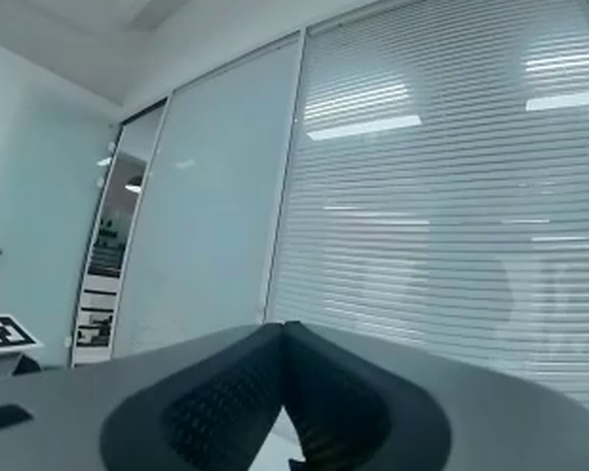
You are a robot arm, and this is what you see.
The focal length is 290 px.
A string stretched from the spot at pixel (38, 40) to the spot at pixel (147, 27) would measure three feet.
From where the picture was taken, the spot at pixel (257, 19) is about four feet away.
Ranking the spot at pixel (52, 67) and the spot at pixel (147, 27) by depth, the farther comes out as the spot at pixel (147, 27).
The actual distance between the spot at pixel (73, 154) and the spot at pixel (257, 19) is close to six feet.
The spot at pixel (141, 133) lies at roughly six feet from the camera.
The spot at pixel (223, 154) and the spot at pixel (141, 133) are four feet apart.
